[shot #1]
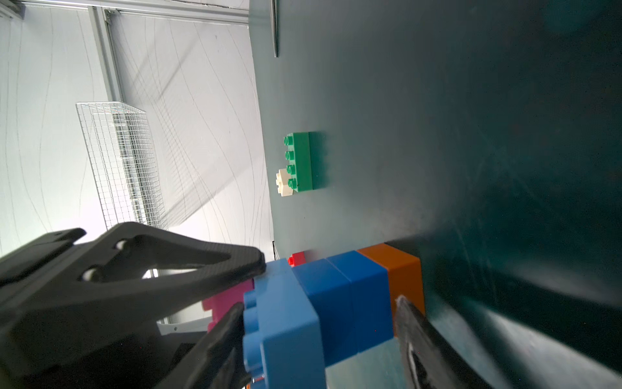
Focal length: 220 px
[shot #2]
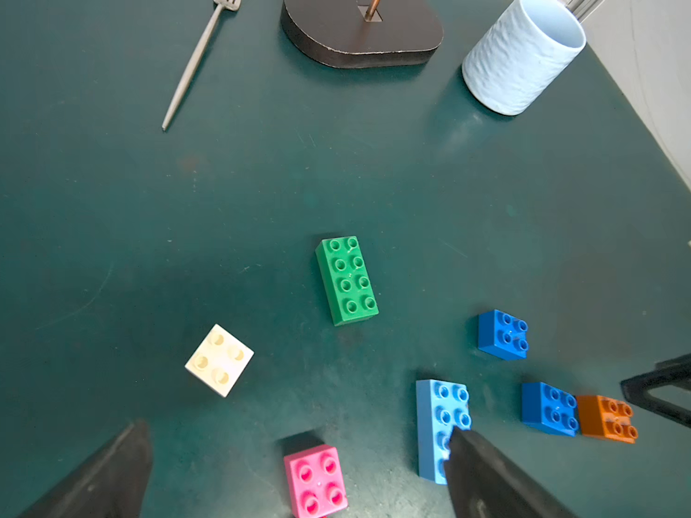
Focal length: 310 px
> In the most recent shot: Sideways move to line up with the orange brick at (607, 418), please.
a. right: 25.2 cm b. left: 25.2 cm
a.
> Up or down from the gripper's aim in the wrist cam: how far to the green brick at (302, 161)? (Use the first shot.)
up: 0.5 cm
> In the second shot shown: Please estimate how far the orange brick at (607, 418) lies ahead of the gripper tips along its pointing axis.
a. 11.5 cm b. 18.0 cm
a.
